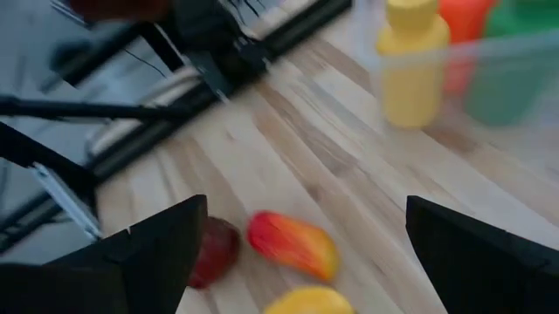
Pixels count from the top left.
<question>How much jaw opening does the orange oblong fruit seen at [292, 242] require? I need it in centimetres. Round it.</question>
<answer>5 cm</answer>
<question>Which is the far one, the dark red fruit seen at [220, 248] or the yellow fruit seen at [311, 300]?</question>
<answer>the dark red fruit</answer>
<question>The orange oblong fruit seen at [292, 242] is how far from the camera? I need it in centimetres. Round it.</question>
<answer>31 cm</answer>
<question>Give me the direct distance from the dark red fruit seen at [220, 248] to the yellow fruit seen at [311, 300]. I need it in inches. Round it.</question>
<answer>5 in</answer>
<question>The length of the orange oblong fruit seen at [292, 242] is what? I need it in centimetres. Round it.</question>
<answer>11 cm</answer>
